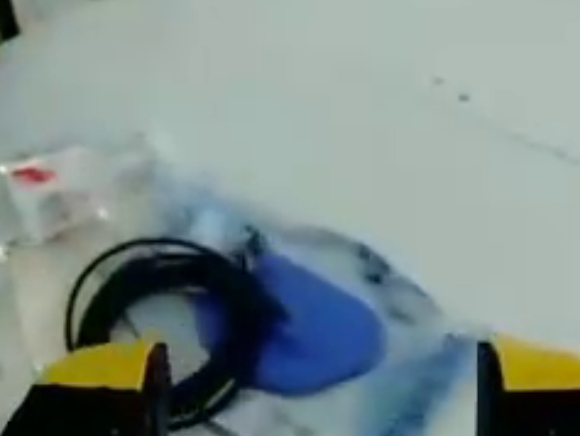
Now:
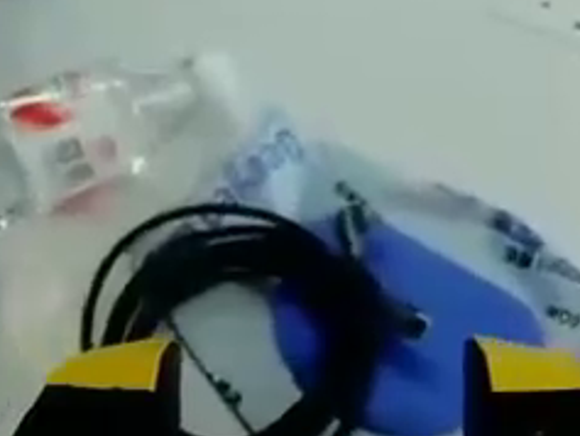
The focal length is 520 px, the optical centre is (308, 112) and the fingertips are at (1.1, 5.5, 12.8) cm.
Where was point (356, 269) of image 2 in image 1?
[250, 280]
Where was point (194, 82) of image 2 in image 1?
[147, 151]
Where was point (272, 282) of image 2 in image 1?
[196, 290]
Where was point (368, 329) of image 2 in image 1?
[258, 320]
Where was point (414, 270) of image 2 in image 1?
[291, 282]
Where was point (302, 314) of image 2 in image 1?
[214, 310]
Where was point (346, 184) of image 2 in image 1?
[252, 226]
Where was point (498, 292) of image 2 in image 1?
[353, 300]
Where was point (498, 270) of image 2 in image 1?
[356, 285]
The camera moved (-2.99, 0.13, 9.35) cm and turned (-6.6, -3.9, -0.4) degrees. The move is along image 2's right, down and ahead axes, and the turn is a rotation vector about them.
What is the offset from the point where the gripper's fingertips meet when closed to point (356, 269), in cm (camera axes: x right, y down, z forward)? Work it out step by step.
Match in image 1: (250, 280)
Lens distortion: small
Corrected for the turn = (250, 280) rotated by (6.6, 3.9, 0.4) degrees = (286, 215)
Parallax in x = 286 - 356 = -70 px
Pixels from centre = 286 - 308 = -22 px
Depth = (focal length · move right - pixels from centre · move ahead) / parallax = (520 · (-2.99) - (-22) · 9.35) / (-70) = (-1554.8 - (-205.7)) / (-70) = -1349.1 / (-70) = 19.3 cm
Right of the camera ≈ 1.8 cm
Down from the camera ≈ 6.1 cm
From the fingertips = (right, down, depth) - fingertips = (1.8, 6.1, 19.3) - (1.1, 5.5, 12.8) = (0.7, 0.6, 6.5) cm
Between the fingers? no
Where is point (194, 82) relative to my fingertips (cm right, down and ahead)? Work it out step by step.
Match in image 1: (147, 151)
Lens distortion: too large to triangulate
Depth by eye ≈ 25.3 cm
Right of the camera ≈ -5.7 cm
Down from the camera ≈ -1.5 cm
From the fingertips = (right, down, depth) - fingertips = (-5.7, -1.5, 25.3) - (1.1, 5.5, 12.8) = (-6.8, -7.0, 12.5) cm
Between the fingers? no
